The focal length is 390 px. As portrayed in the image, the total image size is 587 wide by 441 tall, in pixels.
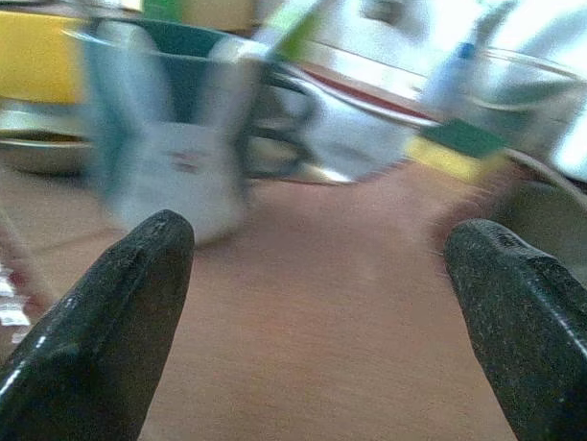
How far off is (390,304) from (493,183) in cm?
22.1

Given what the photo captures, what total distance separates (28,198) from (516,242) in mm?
229

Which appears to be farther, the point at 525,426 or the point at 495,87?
the point at 495,87

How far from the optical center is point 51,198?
0.21 metres

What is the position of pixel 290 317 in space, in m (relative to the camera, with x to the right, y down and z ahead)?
(-0.002, 0.042, 0.169)

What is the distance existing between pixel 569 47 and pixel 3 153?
1.841 ft

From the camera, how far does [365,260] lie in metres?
0.21

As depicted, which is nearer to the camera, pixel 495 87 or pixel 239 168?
pixel 239 168

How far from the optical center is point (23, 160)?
0.698 feet

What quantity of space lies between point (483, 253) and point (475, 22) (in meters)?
0.45

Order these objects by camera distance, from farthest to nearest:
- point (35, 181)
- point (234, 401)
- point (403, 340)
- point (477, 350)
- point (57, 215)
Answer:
point (35, 181) → point (57, 215) → point (403, 340) → point (234, 401) → point (477, 350)

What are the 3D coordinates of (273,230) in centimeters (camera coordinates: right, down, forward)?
(-1.2, 0.5, 22.2)

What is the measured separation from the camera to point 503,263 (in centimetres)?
7.6

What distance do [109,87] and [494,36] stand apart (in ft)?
1.56

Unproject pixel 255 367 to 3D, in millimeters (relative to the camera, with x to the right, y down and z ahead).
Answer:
(-14, 55, 145)

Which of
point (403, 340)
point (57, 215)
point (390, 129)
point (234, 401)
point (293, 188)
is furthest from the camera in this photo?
point (390, 129)

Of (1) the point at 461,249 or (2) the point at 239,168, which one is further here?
(2) the point at 239,168

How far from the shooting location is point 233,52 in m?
0.14

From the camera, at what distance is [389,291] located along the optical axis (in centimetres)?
19.5

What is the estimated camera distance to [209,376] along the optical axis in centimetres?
13.8

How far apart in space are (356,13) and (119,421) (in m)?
0.66

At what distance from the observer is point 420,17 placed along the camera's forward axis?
1.779ft

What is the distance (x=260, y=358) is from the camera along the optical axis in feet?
0.49
